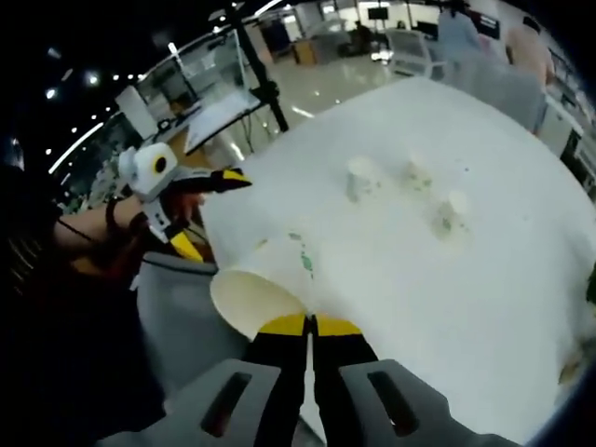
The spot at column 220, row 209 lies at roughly 49.0cm from the camera.
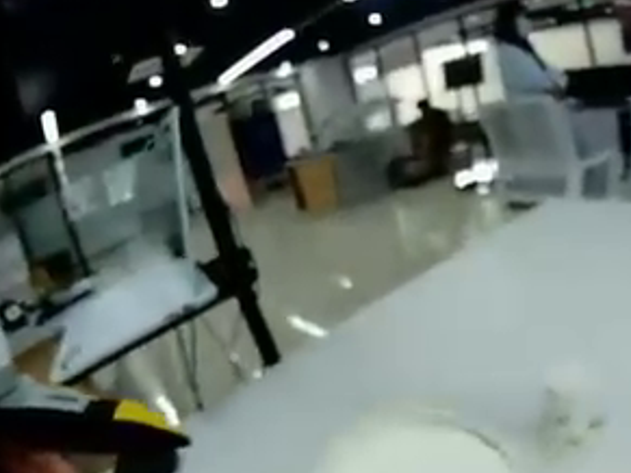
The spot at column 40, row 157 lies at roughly 529.4cm from the camera.
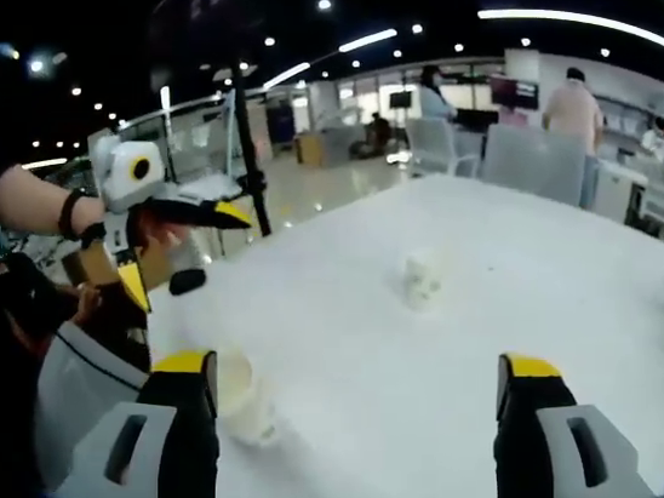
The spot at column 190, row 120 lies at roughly 469.3cm from the camera.
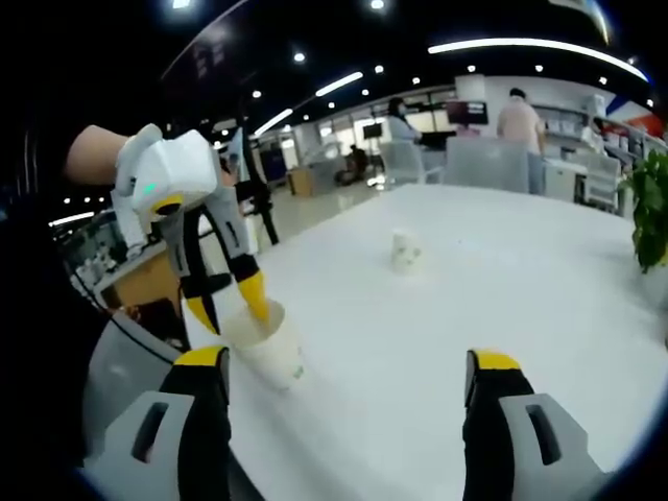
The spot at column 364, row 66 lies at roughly 323.0cm from the camera.
